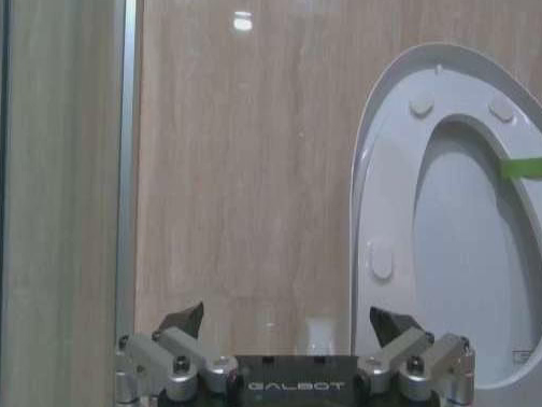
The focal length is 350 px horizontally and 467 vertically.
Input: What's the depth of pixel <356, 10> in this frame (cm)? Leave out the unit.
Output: 84.1
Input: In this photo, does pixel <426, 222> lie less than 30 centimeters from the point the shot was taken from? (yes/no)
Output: No
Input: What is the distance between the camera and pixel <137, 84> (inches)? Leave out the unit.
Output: 31.1
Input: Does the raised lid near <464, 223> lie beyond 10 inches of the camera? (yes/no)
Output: Yes
